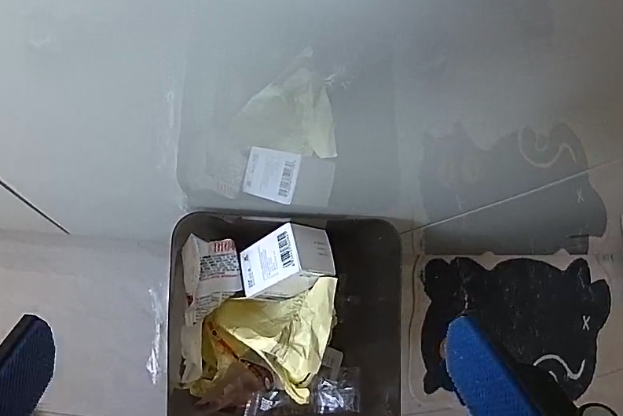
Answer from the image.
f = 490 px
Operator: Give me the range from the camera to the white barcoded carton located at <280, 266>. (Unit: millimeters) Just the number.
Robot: 402
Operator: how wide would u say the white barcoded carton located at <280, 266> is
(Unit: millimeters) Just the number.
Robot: 83
